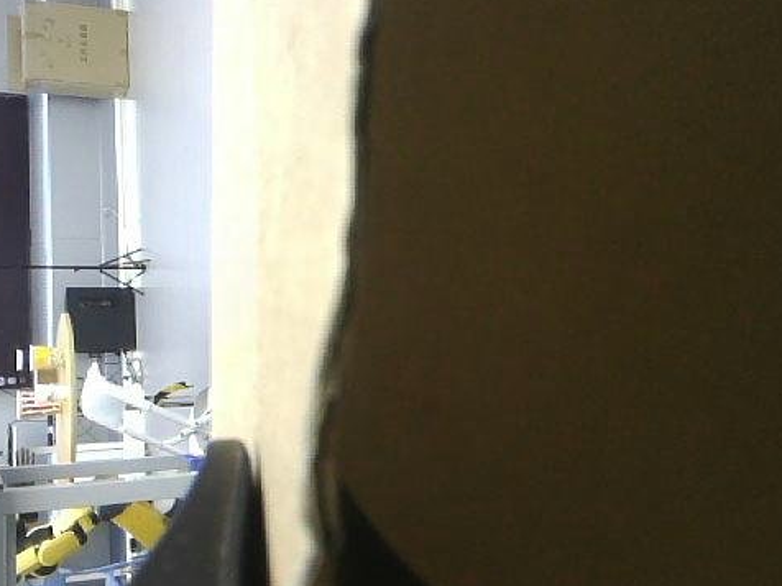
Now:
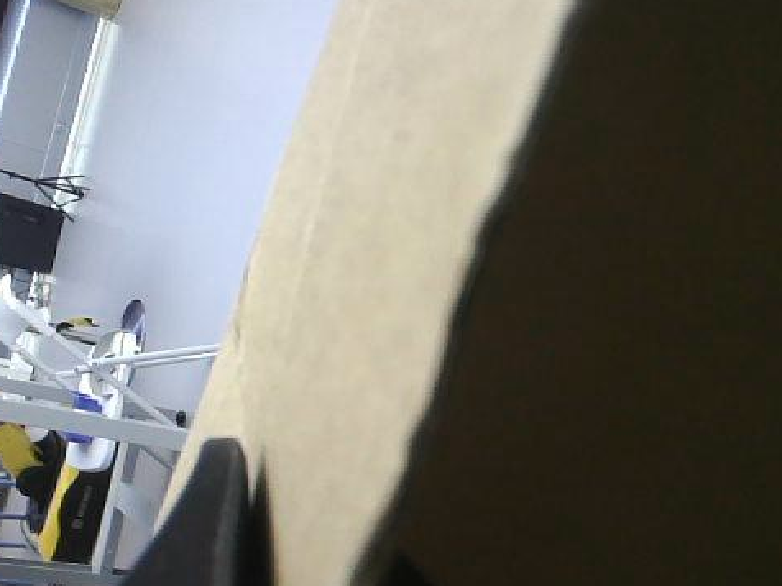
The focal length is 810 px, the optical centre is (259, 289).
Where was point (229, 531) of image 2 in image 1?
on the gripper
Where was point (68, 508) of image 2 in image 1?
hidden
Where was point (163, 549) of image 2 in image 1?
on the gripper
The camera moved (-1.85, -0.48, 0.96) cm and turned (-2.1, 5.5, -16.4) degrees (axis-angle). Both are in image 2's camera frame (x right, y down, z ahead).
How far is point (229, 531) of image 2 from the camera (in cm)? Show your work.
Same point in image 1: it moves with the camera, so can't triangulate
Depth: about 9.0 cm
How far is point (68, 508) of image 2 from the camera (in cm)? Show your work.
Same point in image 1: hidden, so can't triangulate
Depth: about 310.5 cm
